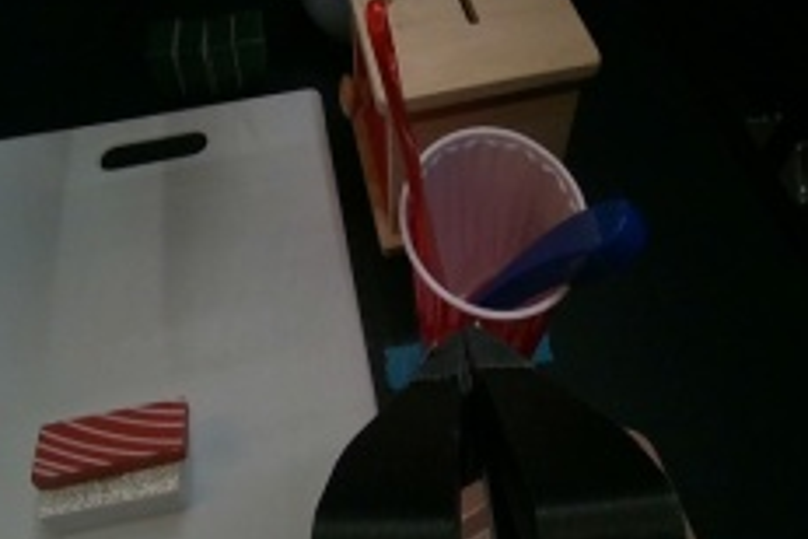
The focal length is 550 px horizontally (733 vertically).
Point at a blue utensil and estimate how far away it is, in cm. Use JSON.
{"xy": [603, 239], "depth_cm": 22.1}
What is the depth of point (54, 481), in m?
0.279
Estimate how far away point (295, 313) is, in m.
0.370
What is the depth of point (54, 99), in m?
0.451
